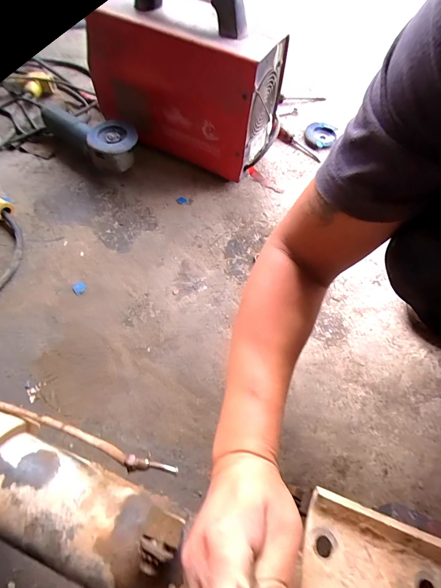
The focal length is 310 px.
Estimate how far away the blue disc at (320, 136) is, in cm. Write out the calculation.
Edges: (303, 136), (336, 136)
True span ≈ 8.4 cm
Span in the image = 336 - 303 = 33 px
Distance from the camera = focal length · true span / span in the image = 310 · 8.4 / 33 = 78.9 cm
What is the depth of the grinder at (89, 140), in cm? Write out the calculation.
Edges: (41, 116), (138, 140)
True span ≈ 21.9 cm
Span in the image = √((138 - 41)² + (140 - 116)²) = 100 px
Distance from the camera = focal length · true span / span in the image = 310 · 21.9 / 100 = 67.9 cm
